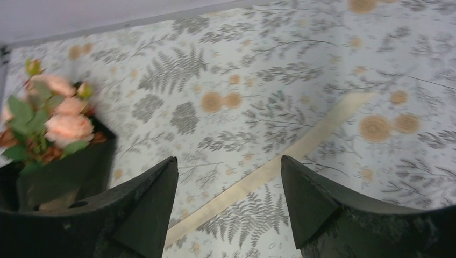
Q: Tell me which way, left or right, the TCP should go for the cream ribbon.
A: right
Q: In the approach direction, what's the distance between the fingertips and the cream ribbon?
A: ~104 millimeters
